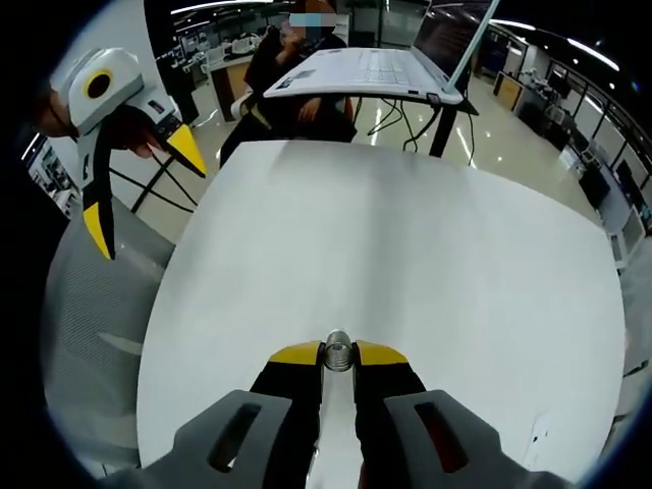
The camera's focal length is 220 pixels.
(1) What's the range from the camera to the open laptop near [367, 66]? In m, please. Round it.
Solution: 0.26 metres
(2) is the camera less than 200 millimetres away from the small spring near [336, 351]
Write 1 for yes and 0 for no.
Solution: 1
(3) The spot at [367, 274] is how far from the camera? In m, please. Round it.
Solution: 0.24 metres
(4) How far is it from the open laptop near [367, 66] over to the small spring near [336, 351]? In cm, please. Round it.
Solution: 39 centimetres
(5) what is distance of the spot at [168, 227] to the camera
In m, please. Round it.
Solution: 1.28 metres
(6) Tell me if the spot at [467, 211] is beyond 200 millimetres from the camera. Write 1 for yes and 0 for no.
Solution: 1
